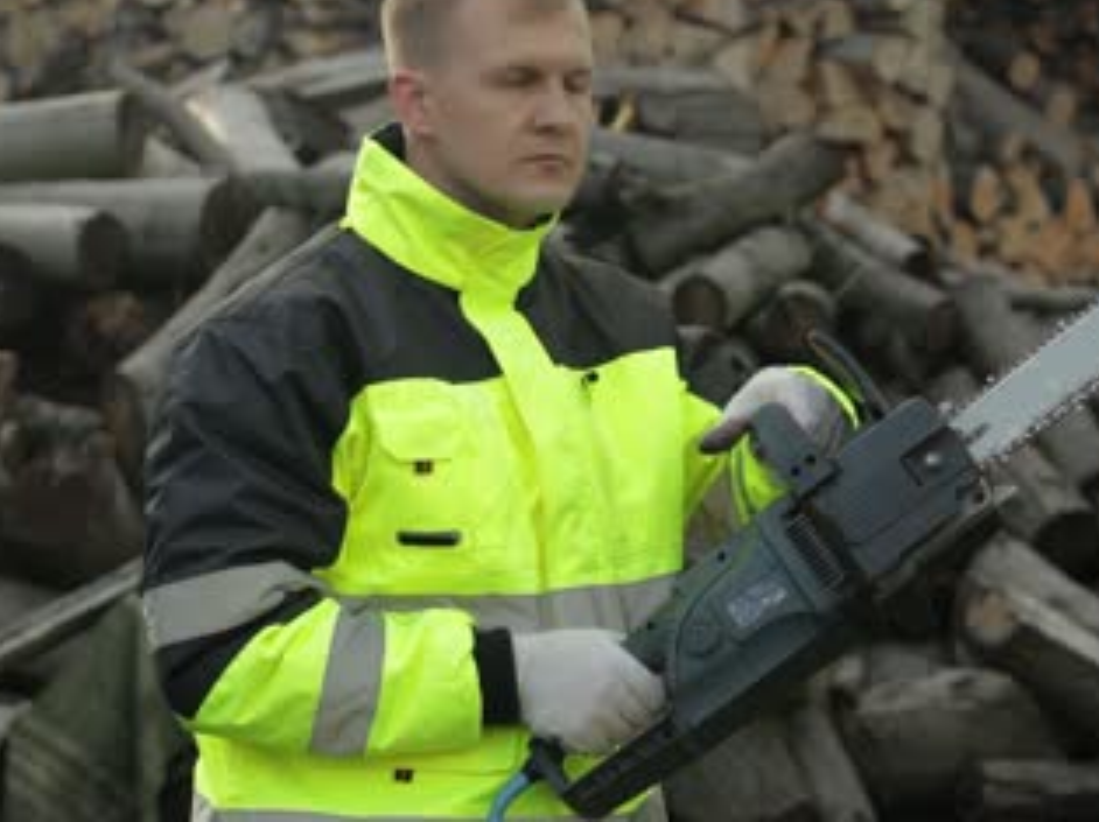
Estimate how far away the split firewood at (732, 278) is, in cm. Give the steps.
Edges: (677, 317), (807, 240)
Actual size ≈ 38.0 cm
Size in pixels = √((807 − 677)² + (317 − 240)²) = 151 px
Focal length ≈ 2370 px
Depth = focal length × actual size ÷ size in pixels = 2370 × 38.0 ÷ 151 = 596.4 cm
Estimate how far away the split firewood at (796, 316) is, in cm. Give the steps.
Edges: (742, 328), (835, 327)
Actual size ≈ 23.4 cm
Size in pixels = √((835 − 742)² + (328 − 327)²) = 93 px
Depth = focal length × actual size ÷ size in pixels = 2370 × 23.4 ÷ 93 = 596.3 cm
